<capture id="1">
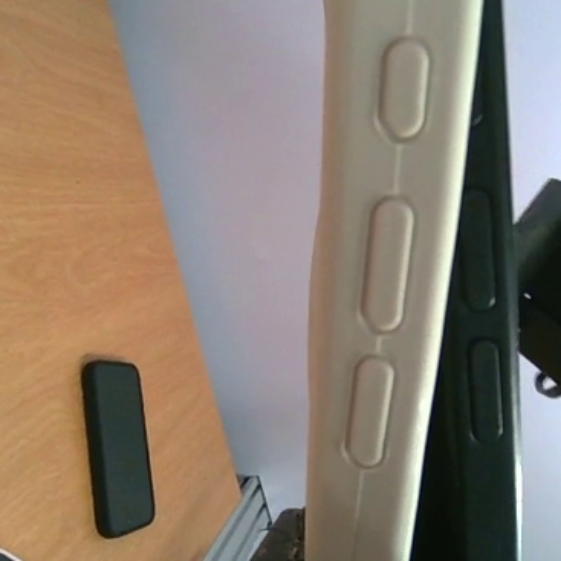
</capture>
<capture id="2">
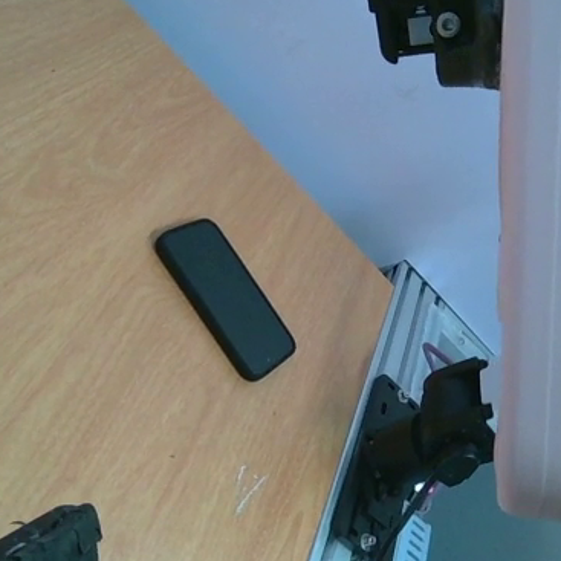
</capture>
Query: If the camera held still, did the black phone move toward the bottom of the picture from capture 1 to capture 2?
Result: No.
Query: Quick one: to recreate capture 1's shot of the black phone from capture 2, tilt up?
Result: Yes.
